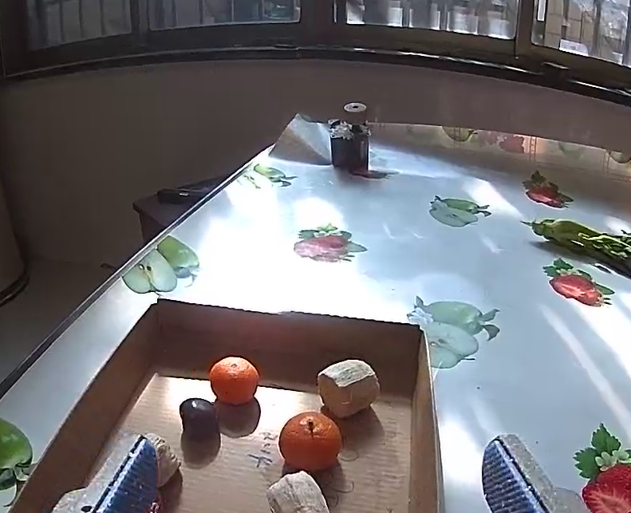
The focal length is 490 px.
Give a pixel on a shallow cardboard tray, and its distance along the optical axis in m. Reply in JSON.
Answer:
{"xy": [423, 487], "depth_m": 0.233}

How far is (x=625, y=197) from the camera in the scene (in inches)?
25.42

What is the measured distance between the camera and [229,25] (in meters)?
1.475

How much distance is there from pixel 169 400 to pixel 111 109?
150.0 centimetres

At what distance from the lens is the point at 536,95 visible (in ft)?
3.949

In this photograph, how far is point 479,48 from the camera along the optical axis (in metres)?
1.311

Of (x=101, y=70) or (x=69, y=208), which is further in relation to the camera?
(x=69, y=208)

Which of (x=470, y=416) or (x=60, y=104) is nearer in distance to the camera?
(x=470, y=416)

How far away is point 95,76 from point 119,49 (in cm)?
14.4

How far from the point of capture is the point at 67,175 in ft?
5.592

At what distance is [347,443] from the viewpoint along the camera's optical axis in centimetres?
28.3

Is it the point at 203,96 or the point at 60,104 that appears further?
the point at 60,104

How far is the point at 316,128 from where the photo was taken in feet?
2.601

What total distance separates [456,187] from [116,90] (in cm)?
129.9

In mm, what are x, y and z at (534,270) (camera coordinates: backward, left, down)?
(-475, -227, 11)

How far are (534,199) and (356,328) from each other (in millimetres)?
443

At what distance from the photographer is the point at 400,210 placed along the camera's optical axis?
0.592m

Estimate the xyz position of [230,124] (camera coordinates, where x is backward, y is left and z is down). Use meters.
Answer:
(-1.474, 0.263, -0.412)

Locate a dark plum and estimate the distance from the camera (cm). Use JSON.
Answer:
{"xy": [198, 416], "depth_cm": 27.7}
